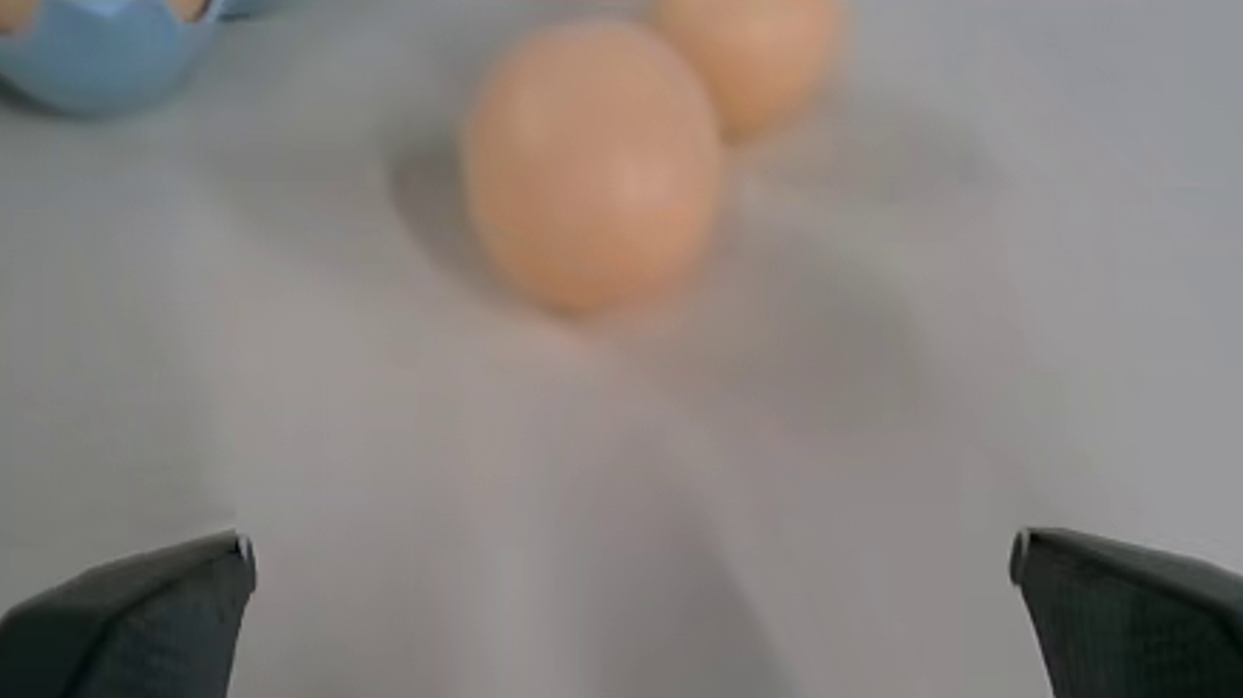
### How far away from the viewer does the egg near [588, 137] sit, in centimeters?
17.0cm.

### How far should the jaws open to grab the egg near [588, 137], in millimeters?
Looks like 42mm.

